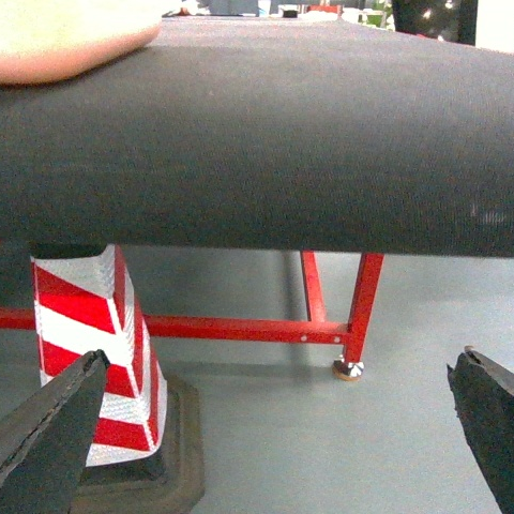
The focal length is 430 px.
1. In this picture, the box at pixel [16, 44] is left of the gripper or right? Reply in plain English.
The box at pixel [16, 44] lies to the gripper's left.
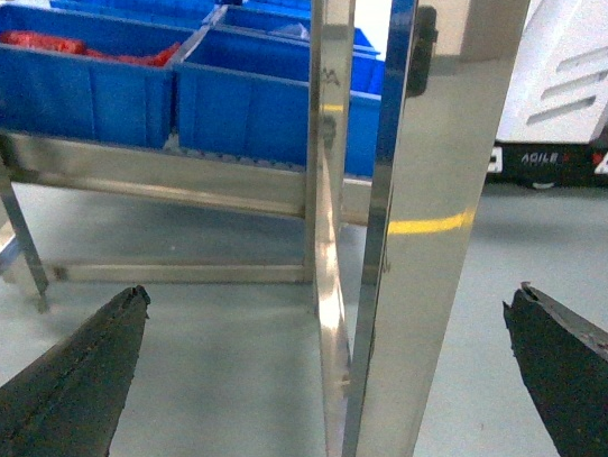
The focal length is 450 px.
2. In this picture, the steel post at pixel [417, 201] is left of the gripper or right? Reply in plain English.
The steel post at pixel [417, 201] lies to the gripper's right.
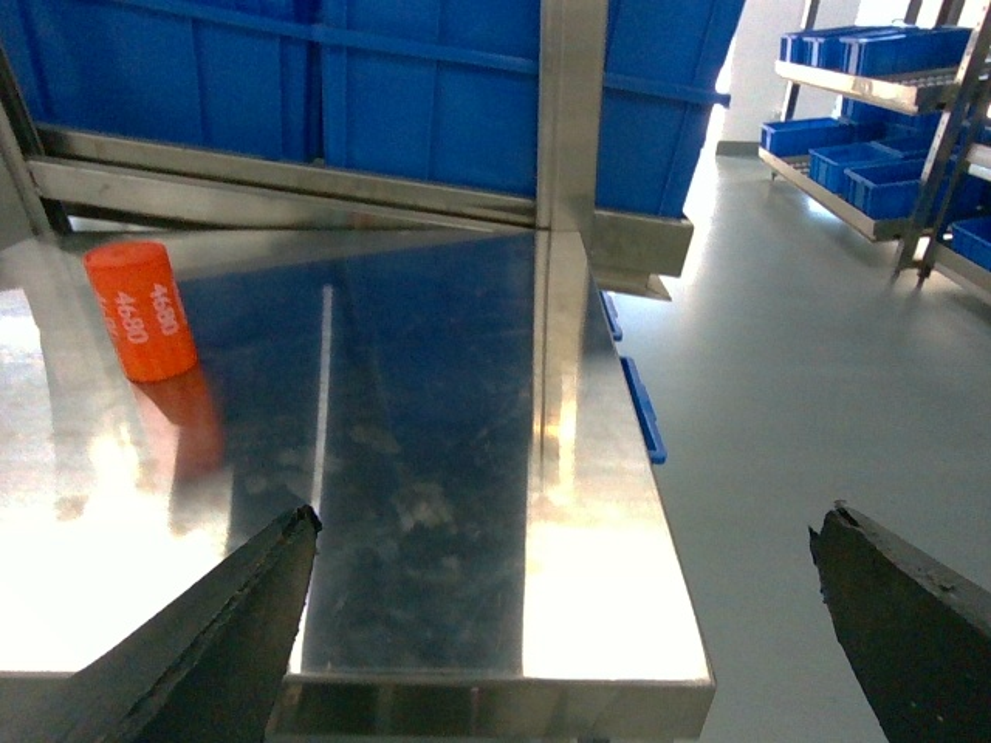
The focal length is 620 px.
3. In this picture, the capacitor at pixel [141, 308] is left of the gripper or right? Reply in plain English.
The capacitor at pixel [141, 308] lies to the gripper's left.
